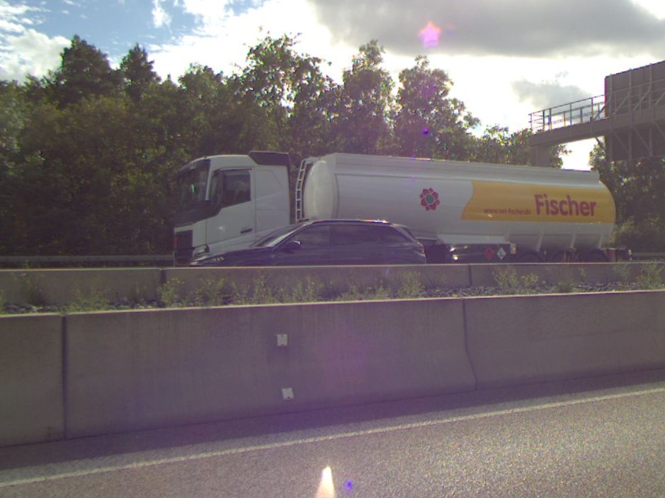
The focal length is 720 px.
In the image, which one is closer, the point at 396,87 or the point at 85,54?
the point at 396,87

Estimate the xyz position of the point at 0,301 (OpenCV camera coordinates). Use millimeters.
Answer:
(-2716, 411, 6255)

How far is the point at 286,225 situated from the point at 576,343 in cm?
1040

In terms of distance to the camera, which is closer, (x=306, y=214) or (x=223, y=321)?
(x=223, y=321)

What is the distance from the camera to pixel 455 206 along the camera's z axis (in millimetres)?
19210

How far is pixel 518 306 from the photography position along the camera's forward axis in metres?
7.18

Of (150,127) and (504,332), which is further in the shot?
(150,127)

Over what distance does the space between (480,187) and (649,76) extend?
16319mm

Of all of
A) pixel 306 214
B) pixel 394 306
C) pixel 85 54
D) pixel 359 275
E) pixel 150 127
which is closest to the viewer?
pixel 394 306

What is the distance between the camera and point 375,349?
6.43 meters

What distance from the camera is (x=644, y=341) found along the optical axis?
306 inches

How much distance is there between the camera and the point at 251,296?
643cm

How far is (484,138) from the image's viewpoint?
70.4m

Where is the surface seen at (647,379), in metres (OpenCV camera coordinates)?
(3.13, 1.25, 6.95)

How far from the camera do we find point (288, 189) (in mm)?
17121

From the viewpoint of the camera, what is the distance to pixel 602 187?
21.8 metres

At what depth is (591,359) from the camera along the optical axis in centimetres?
734

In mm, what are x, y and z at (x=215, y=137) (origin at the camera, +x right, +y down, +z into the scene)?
(-6072, -5663, 38442)

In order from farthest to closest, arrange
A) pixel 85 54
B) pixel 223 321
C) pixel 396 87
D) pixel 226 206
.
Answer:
pixel 85 54, pixel 396 87, pixel 226 206, pixel 223 321

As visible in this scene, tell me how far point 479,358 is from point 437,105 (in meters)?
36.9

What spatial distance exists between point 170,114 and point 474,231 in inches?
848

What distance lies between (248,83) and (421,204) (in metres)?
20.0

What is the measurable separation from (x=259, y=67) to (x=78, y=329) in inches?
1268
